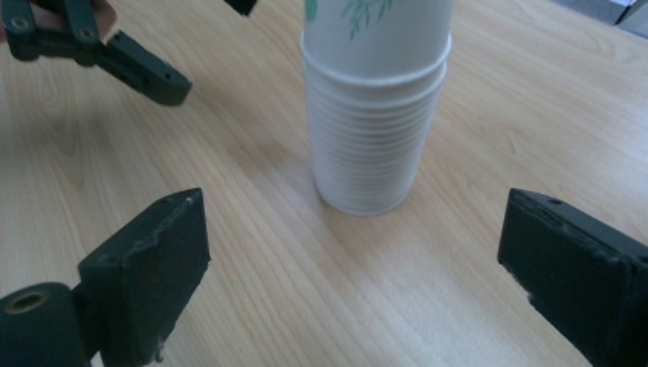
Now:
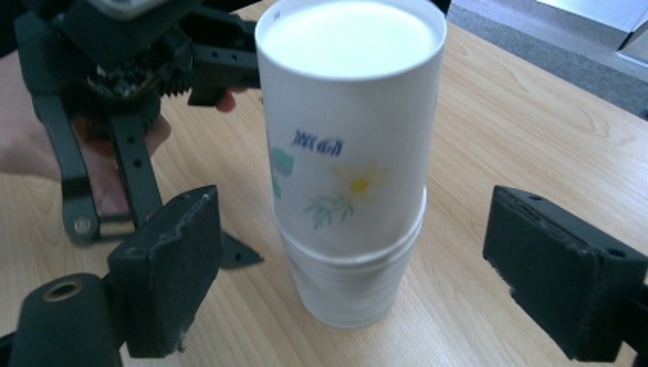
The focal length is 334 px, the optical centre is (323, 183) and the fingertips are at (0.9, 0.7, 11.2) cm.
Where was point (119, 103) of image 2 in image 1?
out of view
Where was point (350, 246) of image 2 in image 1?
[384, 62]
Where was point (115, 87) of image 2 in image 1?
out of view
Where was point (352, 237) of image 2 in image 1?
[386, 50]
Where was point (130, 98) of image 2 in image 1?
out of view
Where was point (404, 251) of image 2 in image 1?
[430, 89]
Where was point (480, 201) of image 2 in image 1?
[490, 111]
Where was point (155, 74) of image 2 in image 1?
out of view
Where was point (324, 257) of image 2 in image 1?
[356, 79]
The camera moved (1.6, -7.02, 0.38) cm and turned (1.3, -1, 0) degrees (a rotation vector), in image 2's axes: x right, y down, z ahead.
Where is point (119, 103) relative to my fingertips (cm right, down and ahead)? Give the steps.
Match in image 1: out of view, so can't triangulate
Depth by eye ≈ 13.1 cm
Right of the camera = (x − centre x) × depth / focal length = (119 − 323) × 13.1 / 334 = -8.0 cm
Down from the camera = (y − centre y) × depth / focal length = (103 − 183) × 13.1 / 334 = -3.1 cm
Offset = (right, down, depth) − fingertips = (-8.0, -3.1, 13.1) − (0.9, 0.7, 11.2) = (-8.9, -3.8, 1.9) cm
Between the fingers? no
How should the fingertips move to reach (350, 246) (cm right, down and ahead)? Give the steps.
Match in image 1: (384, 62)
Lens distortion: small
Corrected for the turn = (384, 62) rotated by (-1.3, 1, 0) degrees = (390, 70)
Shift in y = 70 − 246 = -176 px
Pixels from centre = 70 − 183 = -113 px
Depth = (focal length × move down − pixels from centre × move ahead) / shift = (334 × (-7.02) − (-113) × 0.38) / (-176) = (-2344.68 − (-42.94)) / (-176) = -2301.74 / (-176) = 13.1 cm
Right of the camera = (x − centre x) × depth / focal length = (350 − 323) × 13.1 / 334 = 1.1 cm
Down from the camera = (y − centre y) × depth / focal length = (246 − 183) × 13.1 / 334 = 2.5 cm
Offset = (right, down, depth) − fingertips = (1.1, 2.5, 13.1) − (0.9, 0.7, 11.2) = (0.2, 1.8, 1.9) cm
Between the fingers? no
